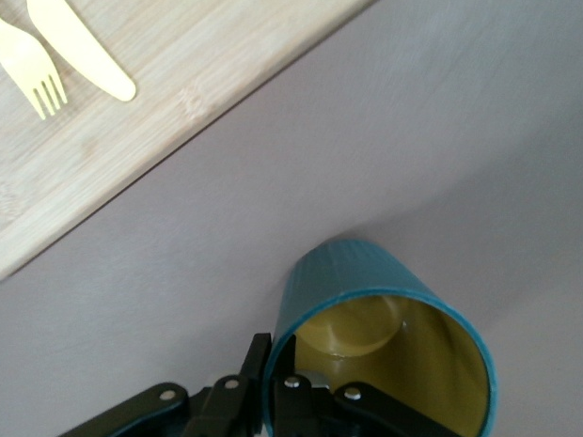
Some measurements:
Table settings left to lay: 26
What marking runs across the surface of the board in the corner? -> Wood grain lines
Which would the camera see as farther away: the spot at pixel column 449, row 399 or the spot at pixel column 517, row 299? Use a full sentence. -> Of the spot at pixel column 449, row 399 and the spot at pixel column 517, row 299, the camera is farther from the spot at pixel column 517, row 299.
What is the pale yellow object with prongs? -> It is a fork.
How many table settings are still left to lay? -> 26 table settings
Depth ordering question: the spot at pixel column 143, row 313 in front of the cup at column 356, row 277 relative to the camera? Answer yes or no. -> No.
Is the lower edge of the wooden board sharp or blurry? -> Sharp
